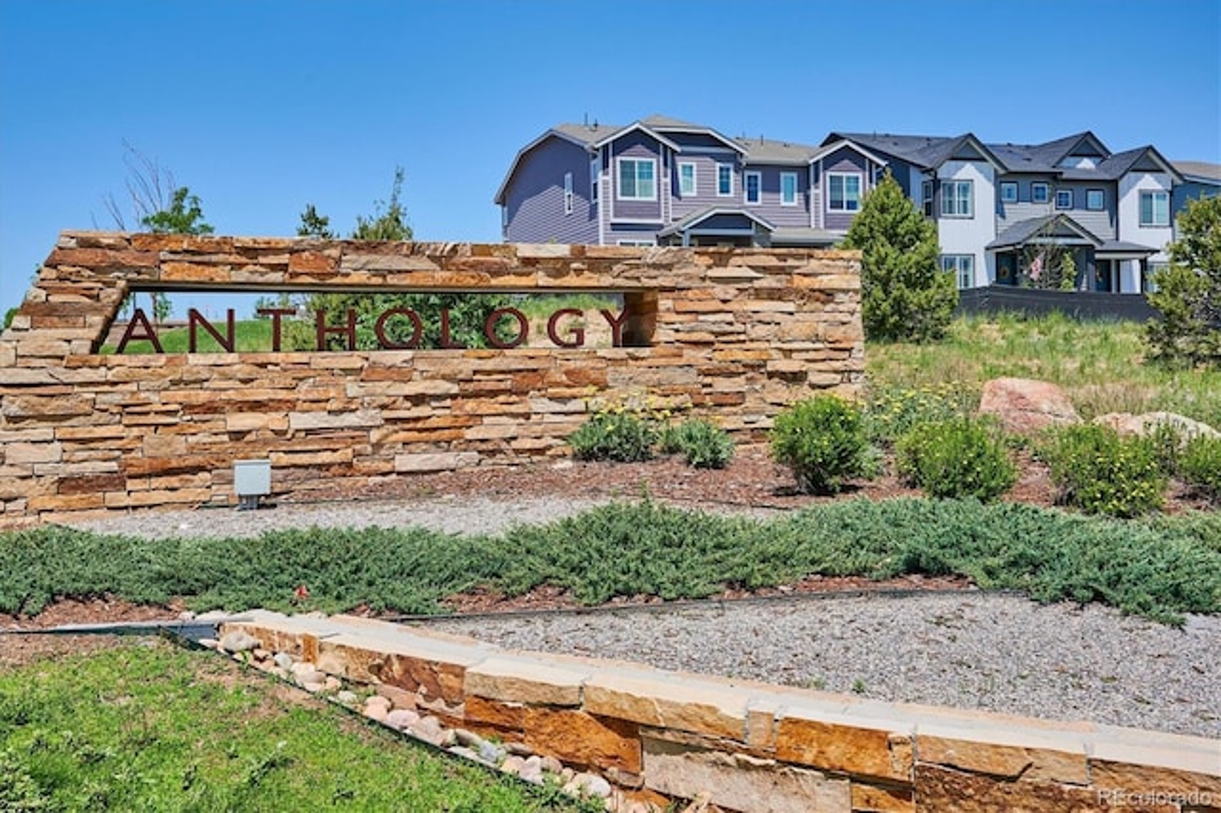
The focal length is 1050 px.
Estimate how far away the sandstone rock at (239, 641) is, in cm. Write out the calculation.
Edges: (219, 638), (260, 646)
True span ~ 18.2 cm
Span in pixels = sqrt((260 - 219)**2 + (646 - 638)**2) = 42 px
Distance = focal length * true span / span in pixels = 1050 * 18.2 / 42 = 455.0 cm
